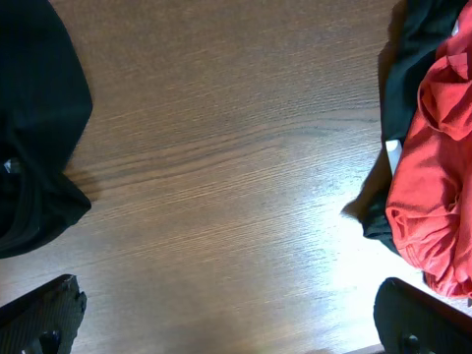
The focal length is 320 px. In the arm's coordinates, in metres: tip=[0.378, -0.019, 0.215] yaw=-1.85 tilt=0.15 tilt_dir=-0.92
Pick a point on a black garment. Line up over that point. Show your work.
Black garment: pixel (5, 97)
Spot straight below the gripper: (208, 141)
Offset right in the picture: about -0.174 m
Offset up in the picture: about 0.043 m
Picture right, in the arm's axes = (cos(yaw), sin(yaw)) = (cos(-1.85), sin(-1.85)) = (-0.276, -0.961)
Picture up, in the arm's axes = (-sin(yaw), cos(yaw)) = (0.961, -0.276)
Move = offset right * picture right + offset up * picture up = -0.174 * (-0.276, -0.961) + 0.043 * (0.961, -0.276) = (0.089, 0.155) m
Target = tip + move = (0.378, -0.019) + (0.089, 0.155) = (0.467, 0.136) m
Distance to move = sqrt(0.089^2 + 0.155^2) = 0.179 m
Already lined up (within 0.02 m)? 0.179 >= 0.02, so no
